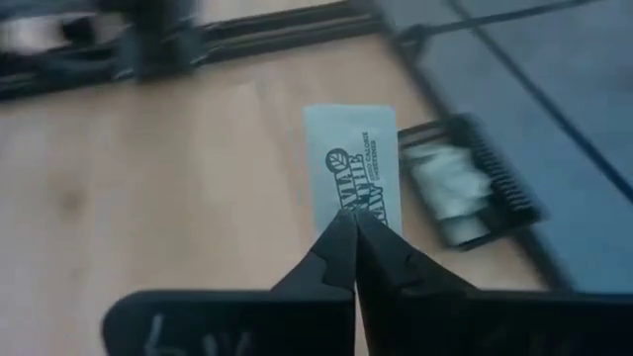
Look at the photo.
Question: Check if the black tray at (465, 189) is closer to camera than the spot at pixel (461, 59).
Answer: yes

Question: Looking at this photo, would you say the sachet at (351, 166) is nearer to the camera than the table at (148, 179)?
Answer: yes

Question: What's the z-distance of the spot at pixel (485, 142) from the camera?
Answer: 39.3 cm

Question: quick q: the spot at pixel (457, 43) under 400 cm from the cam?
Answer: yes

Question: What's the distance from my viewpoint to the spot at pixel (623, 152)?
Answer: 151.7 cm

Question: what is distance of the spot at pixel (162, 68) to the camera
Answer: 48.4 cm

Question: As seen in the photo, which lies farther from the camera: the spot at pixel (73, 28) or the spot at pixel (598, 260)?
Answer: the spot at pixel (598, 260)

